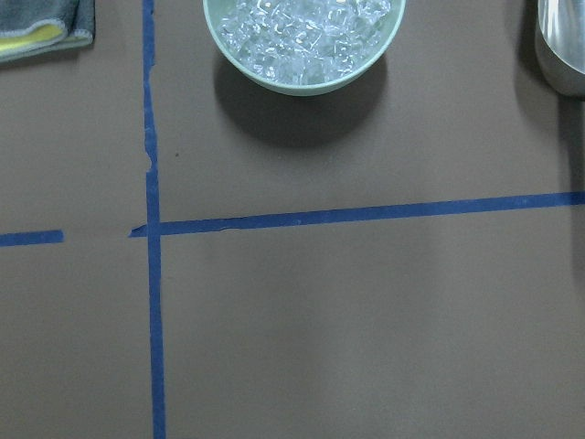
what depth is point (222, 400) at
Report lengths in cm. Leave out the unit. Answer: 31
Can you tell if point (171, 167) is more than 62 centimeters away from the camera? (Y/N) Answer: N.
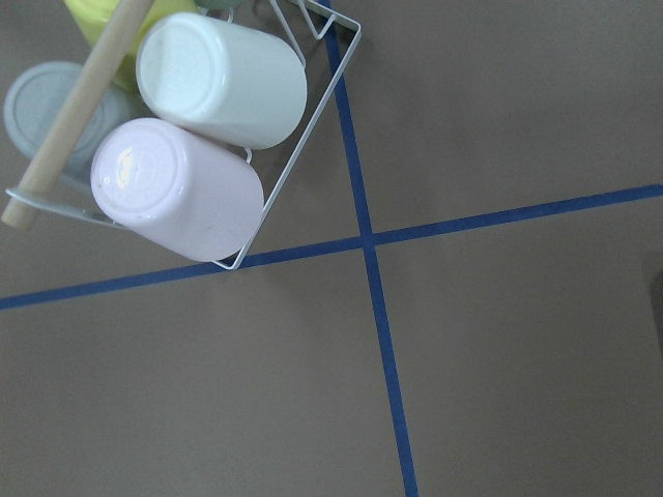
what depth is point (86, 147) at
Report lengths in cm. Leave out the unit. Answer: 26
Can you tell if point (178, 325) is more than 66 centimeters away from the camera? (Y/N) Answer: N.
